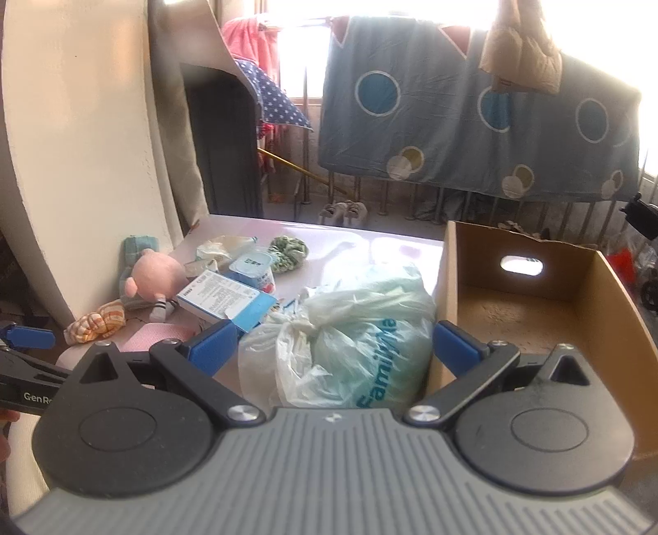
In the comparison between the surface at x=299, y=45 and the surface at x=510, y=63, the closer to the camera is the surface at x=510, y=63.
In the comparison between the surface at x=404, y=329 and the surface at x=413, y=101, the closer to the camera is the surface at x=404, y=329.
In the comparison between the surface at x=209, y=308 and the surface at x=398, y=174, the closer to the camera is the surface at x=209, y=308.
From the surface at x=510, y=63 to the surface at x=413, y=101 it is 62cm.
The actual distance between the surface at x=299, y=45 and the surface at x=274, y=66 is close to 18cm.
